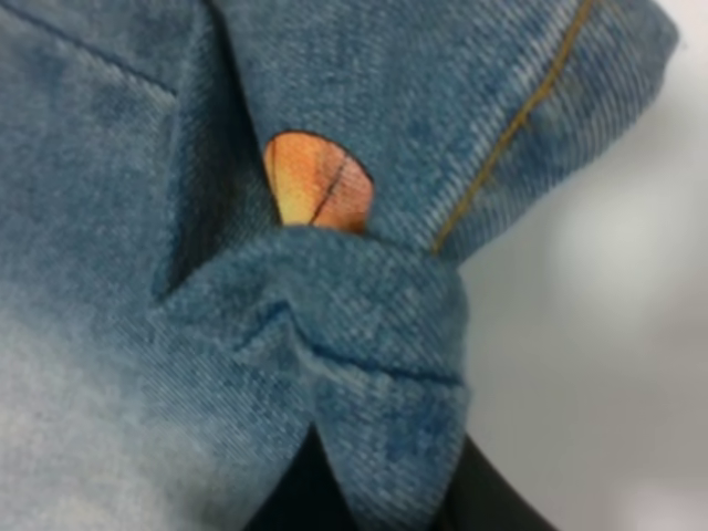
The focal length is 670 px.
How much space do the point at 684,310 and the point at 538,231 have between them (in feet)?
0.163

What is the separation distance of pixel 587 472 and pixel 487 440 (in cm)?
3.4

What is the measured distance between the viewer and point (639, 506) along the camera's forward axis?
207 mm

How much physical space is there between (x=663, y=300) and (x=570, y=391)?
36 mm

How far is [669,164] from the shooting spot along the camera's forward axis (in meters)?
0.176

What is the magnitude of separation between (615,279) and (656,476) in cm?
6.6

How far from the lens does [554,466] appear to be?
198 mm

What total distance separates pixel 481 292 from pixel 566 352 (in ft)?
0.102

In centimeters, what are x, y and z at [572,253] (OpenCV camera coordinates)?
(5.7, -0.3, 18.0)

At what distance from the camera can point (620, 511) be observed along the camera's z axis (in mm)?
206

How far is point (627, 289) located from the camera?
0.607 ft

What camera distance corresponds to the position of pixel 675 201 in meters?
0.179

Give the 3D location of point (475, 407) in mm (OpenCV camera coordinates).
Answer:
(33, 40, 189)

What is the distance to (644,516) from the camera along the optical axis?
20.8 centimetres

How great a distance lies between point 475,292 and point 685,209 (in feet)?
0.195

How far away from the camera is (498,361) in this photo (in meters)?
0.186

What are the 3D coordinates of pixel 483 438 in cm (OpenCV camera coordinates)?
(3.6, 4.9, 19.2)

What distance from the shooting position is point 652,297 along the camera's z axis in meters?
0.186
